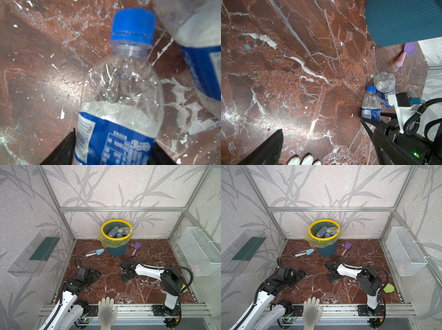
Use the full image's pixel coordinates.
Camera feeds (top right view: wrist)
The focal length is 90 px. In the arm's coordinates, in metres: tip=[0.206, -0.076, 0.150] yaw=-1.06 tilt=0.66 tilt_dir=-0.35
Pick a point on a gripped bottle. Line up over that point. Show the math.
Gripped bottle: at (370, 105)
Going straight down, the gripper lands at: (295, 102)
Offset right in the picture ≈ 0.236 m
Offset up in the picture ≈ -0.034 m
Picture right, in the arm's axes = (cos(yaw), sin(yaw)) = (cos(-1.06), sin(-1.06)) = (0.489, -0.872)
Picture up, in the arm's axes = (-sin(yaw), cos(yaw)) = (0.872, 0.489)
Move = offset right * picture right + offset up * picture up = 0.236 * (0.489, -0.872) + (-0.034) * (0.872, 0.489) = (0.086, -0.222) m
New position = tip + move = (0.206, -0.076) + (0.086, -0.222) = (0.292, -0.298) m
Length of the move = sqrt(0.086^2 + (-0.222)^2) = 0.238 m
Lined up before moving (within 0.02 m)? 0.238 >= 0.02, so no
